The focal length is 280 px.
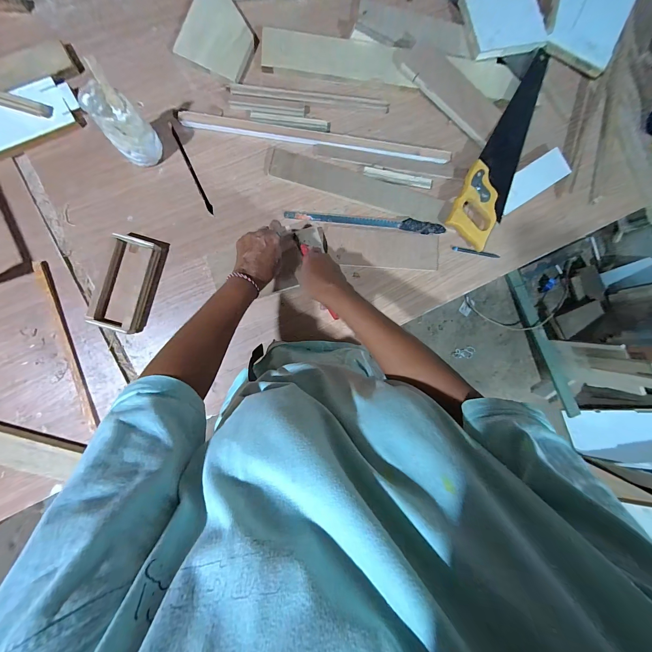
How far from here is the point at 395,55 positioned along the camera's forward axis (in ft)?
1.700

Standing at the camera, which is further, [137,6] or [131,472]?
[137,6]

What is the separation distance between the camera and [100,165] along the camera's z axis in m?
0.485

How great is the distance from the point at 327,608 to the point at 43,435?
598 millimetres

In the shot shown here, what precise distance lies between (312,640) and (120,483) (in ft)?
0.491

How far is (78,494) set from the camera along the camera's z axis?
0.177 metres

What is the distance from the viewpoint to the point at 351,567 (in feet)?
0.491

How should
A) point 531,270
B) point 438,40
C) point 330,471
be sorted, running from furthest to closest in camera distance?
point 531,270 → point 438,40 → point 330,471

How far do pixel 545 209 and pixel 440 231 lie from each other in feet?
0.810

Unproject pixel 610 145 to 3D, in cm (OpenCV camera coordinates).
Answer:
(59.6, -37.8, 58.5)

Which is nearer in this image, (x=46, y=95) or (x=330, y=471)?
(x=330, y=471)

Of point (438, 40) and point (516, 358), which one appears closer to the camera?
point (438, 40)

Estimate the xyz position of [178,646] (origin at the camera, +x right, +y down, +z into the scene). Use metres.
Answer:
(-0.066, 0.143, 0.125)

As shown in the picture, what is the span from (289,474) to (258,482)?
2.5 centimetres

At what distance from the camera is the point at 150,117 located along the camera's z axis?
0.492m

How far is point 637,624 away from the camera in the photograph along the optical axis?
11.6cm

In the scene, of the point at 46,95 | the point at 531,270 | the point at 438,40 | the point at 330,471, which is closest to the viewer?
the point at 330,471

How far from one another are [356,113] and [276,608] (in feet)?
2.226

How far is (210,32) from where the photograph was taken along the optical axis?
19.13 inches

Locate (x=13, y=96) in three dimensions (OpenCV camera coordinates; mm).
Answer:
(-502, -369, 448)

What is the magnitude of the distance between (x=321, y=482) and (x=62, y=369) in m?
0.549

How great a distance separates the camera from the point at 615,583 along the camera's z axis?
0.423 feet

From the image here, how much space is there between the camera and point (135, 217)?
501 millimetres
